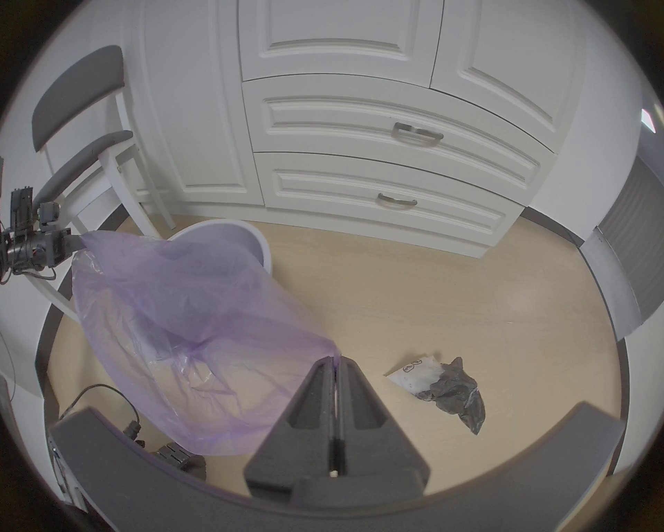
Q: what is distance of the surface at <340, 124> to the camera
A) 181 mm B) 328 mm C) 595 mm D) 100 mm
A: B
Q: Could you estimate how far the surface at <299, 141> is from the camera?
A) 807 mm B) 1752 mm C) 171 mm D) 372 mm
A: D
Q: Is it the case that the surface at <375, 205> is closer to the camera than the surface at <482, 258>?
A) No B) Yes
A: B
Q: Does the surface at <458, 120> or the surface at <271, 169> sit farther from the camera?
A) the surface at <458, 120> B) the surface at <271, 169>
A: B
